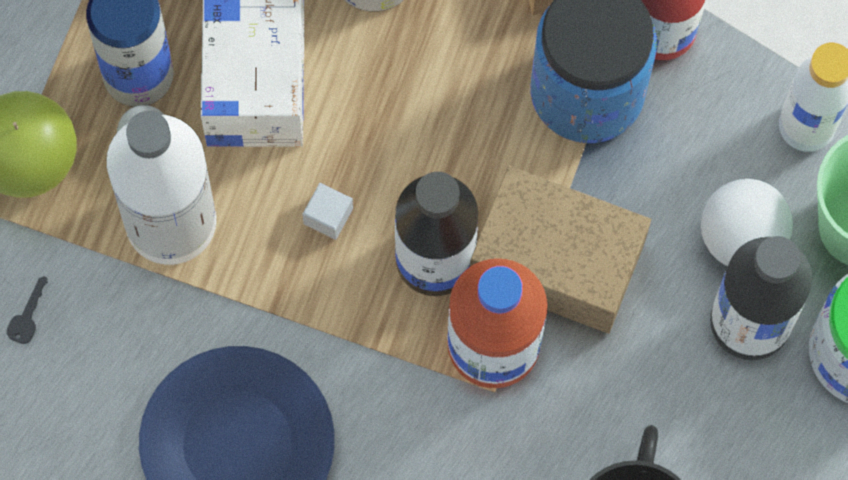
depth of the can at (131, 49)
about 2.11 m
I want to know how far the box at (565, 245) is from the camera.
about 2.14 m
What is the depth value of the key at (25, 320)?
about 2.18 m
Give me the range from the camera to the block at (327, 211).
about 2.18 m
depth from camera for pixel (312, 430)
about 2.15 m
How far is the box at (565, 245) from the can at (131, 49)?
about 0.34 m
